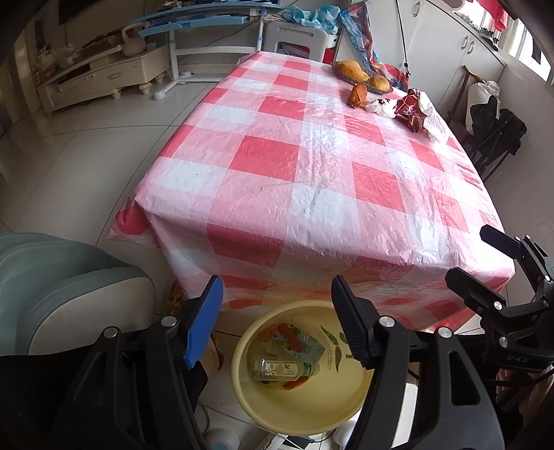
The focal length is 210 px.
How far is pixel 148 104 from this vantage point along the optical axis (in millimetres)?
1071

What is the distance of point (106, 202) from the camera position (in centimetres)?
69.3

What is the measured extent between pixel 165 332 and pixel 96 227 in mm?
876

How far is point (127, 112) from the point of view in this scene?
1.02 m

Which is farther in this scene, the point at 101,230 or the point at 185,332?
the point at 101,230

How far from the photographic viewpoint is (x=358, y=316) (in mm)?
80

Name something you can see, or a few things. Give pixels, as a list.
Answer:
- tabletop (312, 166)
- yellow basin (301, 408)

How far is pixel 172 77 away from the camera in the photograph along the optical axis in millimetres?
1210

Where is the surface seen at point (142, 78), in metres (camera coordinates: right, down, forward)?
(-0.892, -0.998, 0.970)

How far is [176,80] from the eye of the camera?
1.22 metres

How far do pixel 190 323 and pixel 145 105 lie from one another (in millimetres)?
1544

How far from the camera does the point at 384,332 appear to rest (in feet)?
0.22

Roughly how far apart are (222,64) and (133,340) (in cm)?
190.8

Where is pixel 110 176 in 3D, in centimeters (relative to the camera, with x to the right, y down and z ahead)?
(-76.1, -23.1, 75.8)

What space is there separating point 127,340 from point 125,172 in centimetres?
98.8

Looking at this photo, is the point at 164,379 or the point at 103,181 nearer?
the point at 164,379

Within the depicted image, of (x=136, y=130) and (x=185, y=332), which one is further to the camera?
(x=136, y=130)

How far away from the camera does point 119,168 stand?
786mm
